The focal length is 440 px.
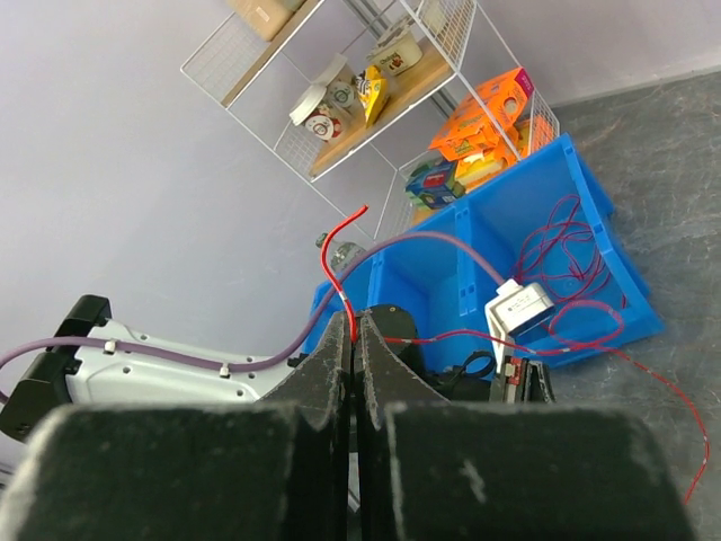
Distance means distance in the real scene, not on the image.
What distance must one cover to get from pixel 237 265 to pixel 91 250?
0.764ft

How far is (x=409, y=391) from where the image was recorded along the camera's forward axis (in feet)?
0.276

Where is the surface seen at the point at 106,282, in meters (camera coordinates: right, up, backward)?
(-0.409, -0.018, -0.709)

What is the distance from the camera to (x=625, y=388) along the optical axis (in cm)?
41.6

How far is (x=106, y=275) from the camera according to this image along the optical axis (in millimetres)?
708

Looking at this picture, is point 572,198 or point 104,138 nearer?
point 572,198

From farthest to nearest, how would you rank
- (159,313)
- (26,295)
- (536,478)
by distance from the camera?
(159,313) > (26,295) > (536,478)

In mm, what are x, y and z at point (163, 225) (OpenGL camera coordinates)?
(-329, 76, -741)

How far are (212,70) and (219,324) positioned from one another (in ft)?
1.454

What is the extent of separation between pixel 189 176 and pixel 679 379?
0.727 meters

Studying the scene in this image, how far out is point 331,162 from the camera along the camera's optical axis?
67.6 cm

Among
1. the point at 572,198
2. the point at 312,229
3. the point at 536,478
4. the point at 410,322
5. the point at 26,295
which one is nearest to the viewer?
the point at 536,478

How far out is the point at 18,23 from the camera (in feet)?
2.022

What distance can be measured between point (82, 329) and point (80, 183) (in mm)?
407

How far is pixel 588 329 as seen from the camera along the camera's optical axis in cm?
41.7

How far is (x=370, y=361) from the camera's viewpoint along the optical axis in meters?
0.103

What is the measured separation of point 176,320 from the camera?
2.528 feet

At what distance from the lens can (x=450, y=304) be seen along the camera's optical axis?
2.170 ft

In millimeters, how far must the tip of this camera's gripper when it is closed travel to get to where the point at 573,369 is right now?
400

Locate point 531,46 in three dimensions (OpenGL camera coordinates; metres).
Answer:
(0.281, 0.365, -0.709)

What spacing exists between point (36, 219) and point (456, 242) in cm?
61.4

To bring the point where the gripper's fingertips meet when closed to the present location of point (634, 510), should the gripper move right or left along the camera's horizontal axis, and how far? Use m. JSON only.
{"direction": "right", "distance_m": 0.021}

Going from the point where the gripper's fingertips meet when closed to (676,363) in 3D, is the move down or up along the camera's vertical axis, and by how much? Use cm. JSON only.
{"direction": "down", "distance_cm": 6.6}

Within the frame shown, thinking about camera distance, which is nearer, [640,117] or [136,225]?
[640,117]

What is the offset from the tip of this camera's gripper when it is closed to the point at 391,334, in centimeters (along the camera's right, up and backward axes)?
(2.7, -2.9, -17.9)

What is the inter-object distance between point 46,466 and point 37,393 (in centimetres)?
38.2

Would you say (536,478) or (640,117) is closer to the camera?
(536,478)
